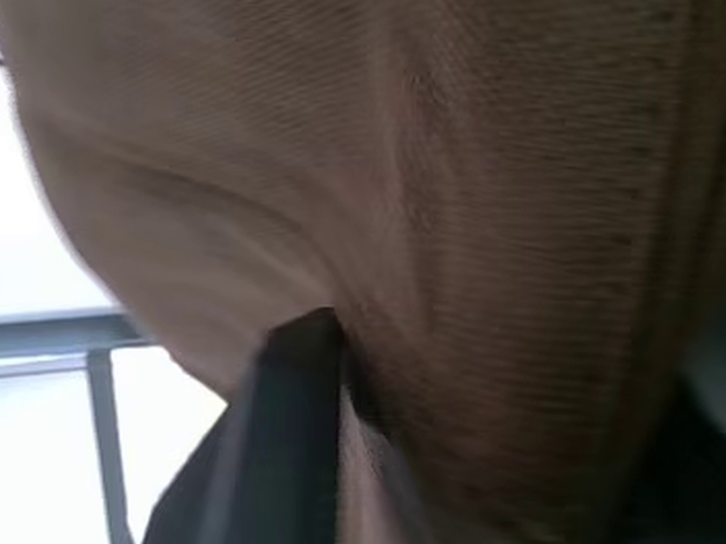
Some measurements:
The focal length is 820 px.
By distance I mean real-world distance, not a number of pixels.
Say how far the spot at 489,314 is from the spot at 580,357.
approx 0.8 centimetres
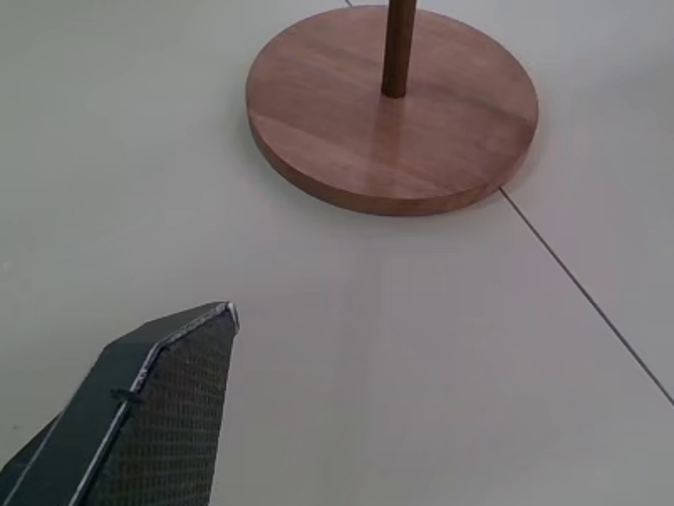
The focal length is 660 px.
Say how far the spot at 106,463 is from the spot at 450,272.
approx 21.9 centimetres
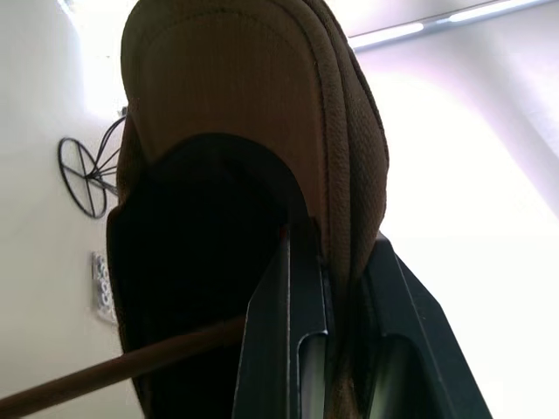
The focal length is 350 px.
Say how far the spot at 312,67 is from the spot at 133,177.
approx 11.2 centimetres
